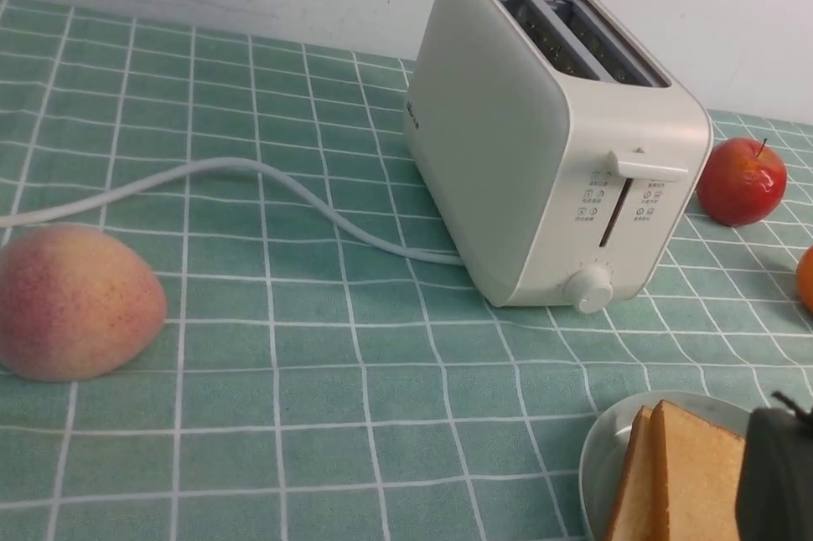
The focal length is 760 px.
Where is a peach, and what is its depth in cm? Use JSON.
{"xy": [75, 289], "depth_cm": 34.2}
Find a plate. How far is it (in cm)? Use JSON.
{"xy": [611, 430], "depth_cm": 46.0}
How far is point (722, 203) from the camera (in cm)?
70.2
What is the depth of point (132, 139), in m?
0.542
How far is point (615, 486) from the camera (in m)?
0.430
